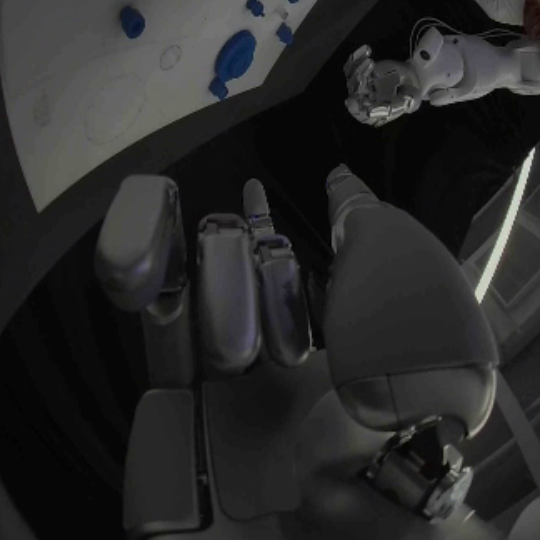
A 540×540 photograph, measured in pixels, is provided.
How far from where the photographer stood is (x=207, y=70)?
0.22 m

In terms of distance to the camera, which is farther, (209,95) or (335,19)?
(335,19)

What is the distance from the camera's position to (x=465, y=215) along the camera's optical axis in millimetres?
838

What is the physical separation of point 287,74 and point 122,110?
0.42 meters

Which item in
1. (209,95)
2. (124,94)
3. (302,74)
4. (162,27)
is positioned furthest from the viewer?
(302,74)

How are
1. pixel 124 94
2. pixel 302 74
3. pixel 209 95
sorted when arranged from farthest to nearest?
pixel 302 74, pixel 209 95, pixel 124 94

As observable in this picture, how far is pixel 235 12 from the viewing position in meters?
0.17

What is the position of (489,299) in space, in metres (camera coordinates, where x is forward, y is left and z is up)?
(1.484, -2.040, -0.332)

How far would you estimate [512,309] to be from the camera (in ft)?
4.58

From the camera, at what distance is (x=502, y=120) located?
0.63 m

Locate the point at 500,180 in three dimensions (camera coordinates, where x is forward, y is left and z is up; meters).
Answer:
(0.766, -1.273, 0.348)

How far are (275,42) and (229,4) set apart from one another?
165mm

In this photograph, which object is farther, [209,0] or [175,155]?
[175,155]

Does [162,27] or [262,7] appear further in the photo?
[262,7]

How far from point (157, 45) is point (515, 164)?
1.61 meters

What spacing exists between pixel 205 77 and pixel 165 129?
72 mm

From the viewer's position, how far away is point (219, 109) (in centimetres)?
33.2

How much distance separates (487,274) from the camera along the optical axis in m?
1.18

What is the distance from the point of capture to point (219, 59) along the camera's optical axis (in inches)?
8.43

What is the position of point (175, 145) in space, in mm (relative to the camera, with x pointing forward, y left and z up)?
(305, 147, 141)

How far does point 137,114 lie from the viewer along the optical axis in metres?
0.18

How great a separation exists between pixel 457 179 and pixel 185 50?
1124 mm

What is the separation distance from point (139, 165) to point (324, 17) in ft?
1.31
